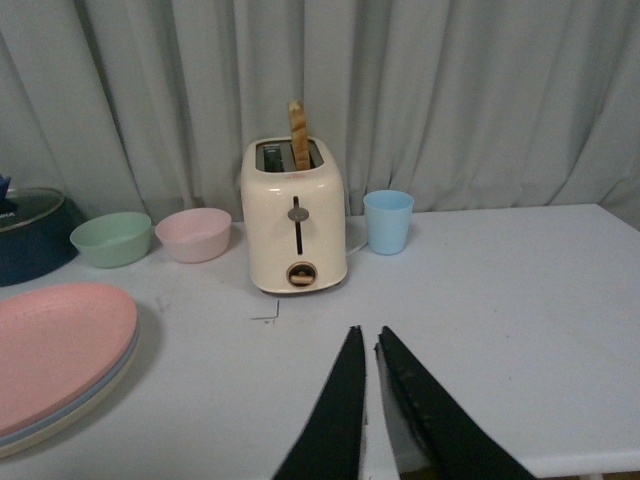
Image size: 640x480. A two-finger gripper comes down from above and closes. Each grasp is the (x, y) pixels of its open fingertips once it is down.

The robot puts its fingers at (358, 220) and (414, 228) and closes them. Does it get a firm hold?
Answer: Yes

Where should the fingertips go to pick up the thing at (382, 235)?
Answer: [[360, 223], [414, 227]]

